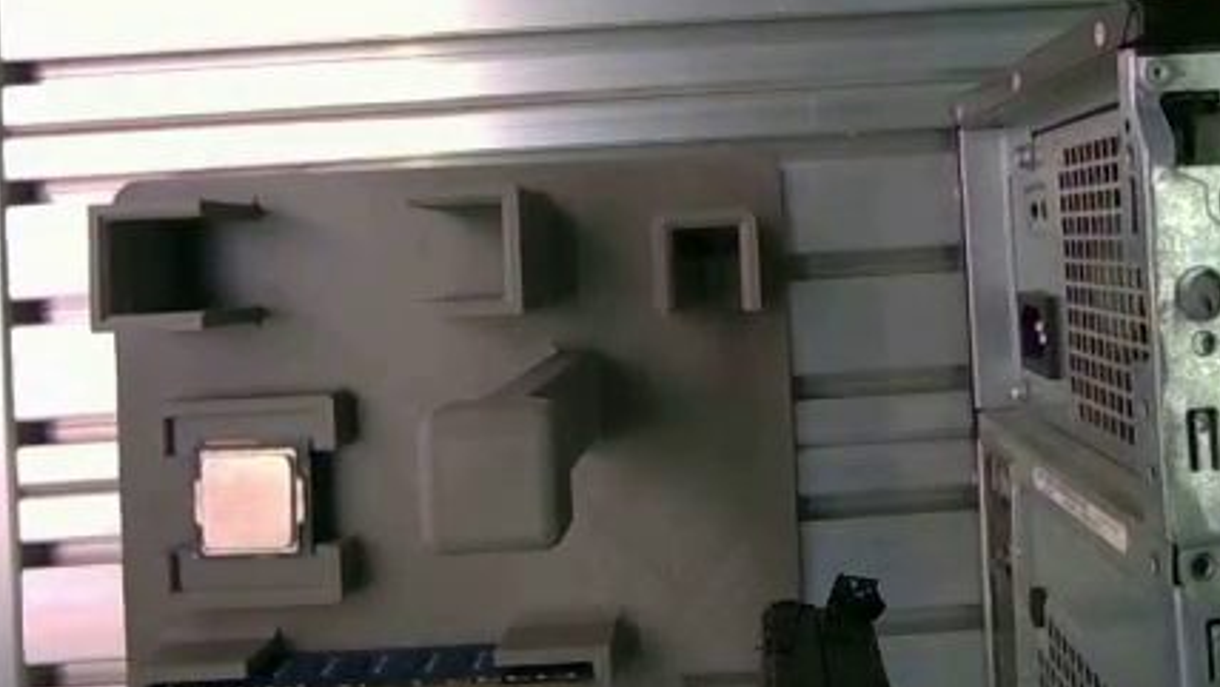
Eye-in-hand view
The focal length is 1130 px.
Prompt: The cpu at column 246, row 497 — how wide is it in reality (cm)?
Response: 3.5

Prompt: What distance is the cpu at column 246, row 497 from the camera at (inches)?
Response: 13.9

